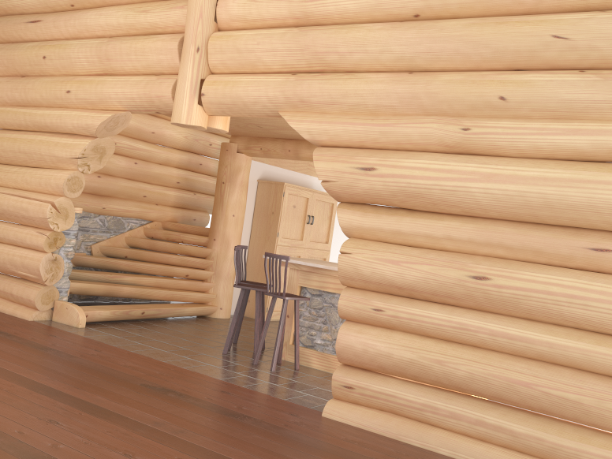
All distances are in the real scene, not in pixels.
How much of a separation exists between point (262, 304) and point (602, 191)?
509 centimetres

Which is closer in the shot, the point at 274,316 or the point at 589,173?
the point at 589,173

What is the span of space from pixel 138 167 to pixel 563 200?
7.87 metres

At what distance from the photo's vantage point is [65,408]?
540 centimetres

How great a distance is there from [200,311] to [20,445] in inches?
263

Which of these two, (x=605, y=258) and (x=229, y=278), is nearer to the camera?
(x=605, y=258)

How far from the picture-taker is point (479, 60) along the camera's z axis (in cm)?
593

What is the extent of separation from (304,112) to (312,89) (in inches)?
10.5

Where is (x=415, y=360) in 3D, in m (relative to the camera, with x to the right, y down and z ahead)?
(0.92, 1.10, 5.90)

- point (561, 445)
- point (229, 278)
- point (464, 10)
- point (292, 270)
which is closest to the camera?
point (561, 445)

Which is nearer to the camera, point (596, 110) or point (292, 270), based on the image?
point (596, 110)

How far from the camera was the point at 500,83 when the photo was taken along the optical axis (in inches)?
226

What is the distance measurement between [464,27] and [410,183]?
1385mm

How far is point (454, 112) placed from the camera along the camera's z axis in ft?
19.7

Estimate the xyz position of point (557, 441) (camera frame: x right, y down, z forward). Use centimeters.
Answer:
(188, 158, 526)

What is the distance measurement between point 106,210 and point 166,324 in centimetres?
231

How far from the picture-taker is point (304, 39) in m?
6.85

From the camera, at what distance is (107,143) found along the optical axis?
8924 mm

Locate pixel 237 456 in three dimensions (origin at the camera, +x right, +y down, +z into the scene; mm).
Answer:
(-477, 1586, 4879)

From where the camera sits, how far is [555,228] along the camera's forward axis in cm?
554

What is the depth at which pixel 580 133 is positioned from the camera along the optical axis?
538cm

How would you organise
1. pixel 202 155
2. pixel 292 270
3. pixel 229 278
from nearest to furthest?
pixel 292 270
pixel 229 278
pixel 202 155

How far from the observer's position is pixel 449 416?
18.8 ft
